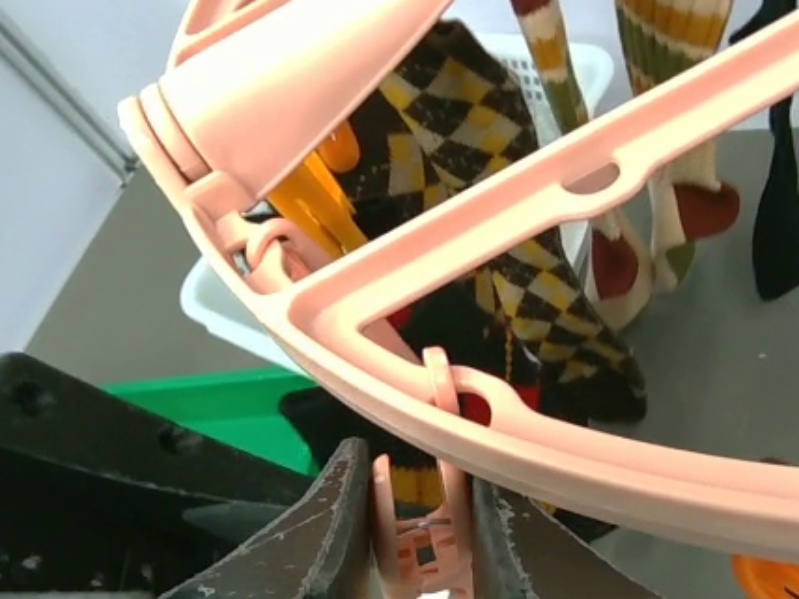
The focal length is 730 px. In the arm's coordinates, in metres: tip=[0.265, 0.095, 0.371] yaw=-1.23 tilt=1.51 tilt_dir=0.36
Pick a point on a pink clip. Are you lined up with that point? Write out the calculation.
Pink clip: at (419, 549)
Spot straight below the gripper: (427, 458)
Error right in the picture ≈ 0.001 m
Error up in the picture ≈ -0.021 m
Picture right, in the arm's axes = (cos(yaw), sin(yaw)) = (cos(-1.23), sin(-1.23)) = (0.334, -0.942)
Picture up, in the arm's axes = (-sin(yaw), cos(yaw)) = (0.942, 0.334)
Move = error right × picture right + error up × picture up = 0.001 × (0.334, -0.942) + (-0.021) × (0.942, 0.334) = (-0.019, -0.008) m
New position = tip + move = (0.265, 0.095) + (-0.019, -0.008) = (0.246, 0.087) m
Length of the move = √((-0.019)² + (-0.008)²) = 0.021 m
Lined up (within 0.02 m)? 0.021 ≥ 0.02, so no
